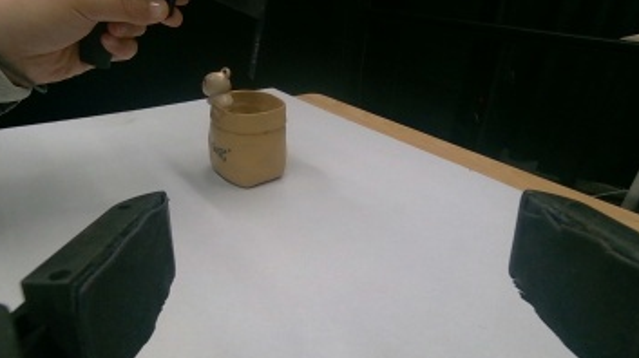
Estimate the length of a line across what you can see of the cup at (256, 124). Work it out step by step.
Actual span ~ 7.7 cm
Opposite edges: (208, 130), (285, 122)
Apparent span = sqrt((285 - 208)**2 + (130 - 122)**2) = 77 px
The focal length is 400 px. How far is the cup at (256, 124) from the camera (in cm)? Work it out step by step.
Distance from the camera = focal length * actual span / apparent span = 400 * 7.7 / 77 = 40.0 cm
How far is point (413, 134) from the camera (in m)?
0.59
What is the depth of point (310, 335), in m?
0.23
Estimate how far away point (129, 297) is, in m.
0.07
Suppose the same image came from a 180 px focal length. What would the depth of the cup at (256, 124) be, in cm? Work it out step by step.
Distance from the camera = focal length * actual span / apparent span = 180 * 7.7 / 77 = 18.0 cm
